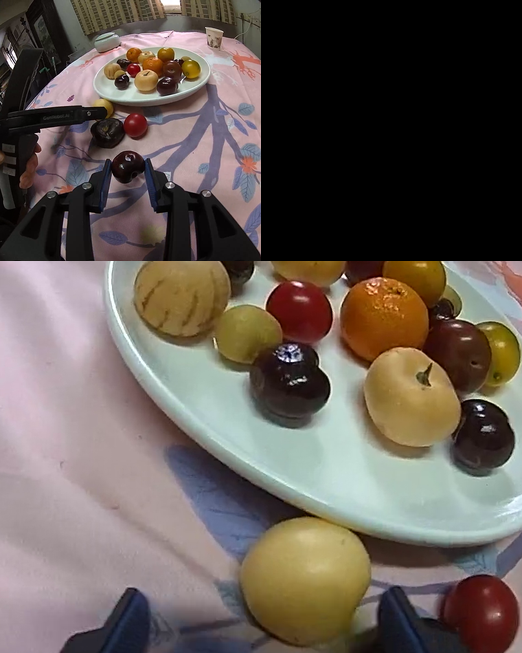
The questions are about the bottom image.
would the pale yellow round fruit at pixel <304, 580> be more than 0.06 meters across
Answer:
no
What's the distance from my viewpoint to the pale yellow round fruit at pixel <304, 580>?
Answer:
From the viewpoint of this photo, the pale yellow round fruit at pixel <304, 580> is 0.114 meters away.
